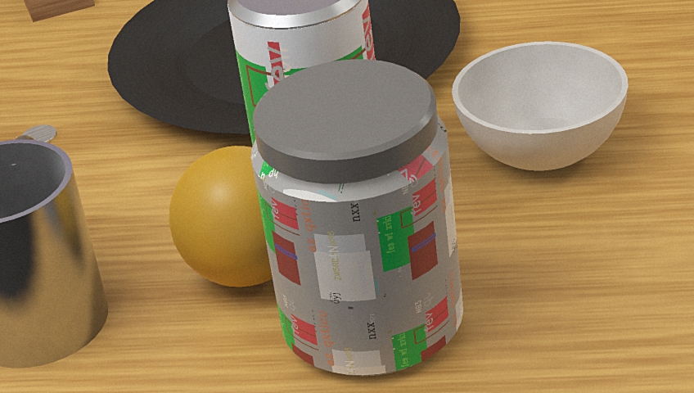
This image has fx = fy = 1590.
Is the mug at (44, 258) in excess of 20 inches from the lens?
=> Yes.
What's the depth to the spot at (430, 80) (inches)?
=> 35.5
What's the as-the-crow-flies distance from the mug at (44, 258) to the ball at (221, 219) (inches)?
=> 3.2
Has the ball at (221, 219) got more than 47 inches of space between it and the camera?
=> No.
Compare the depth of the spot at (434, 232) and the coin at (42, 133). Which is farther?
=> coin at (42, 133)
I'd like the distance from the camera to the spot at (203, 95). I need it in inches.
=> 35.7
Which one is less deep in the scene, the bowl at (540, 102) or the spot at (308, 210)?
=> spot at (308, 210)
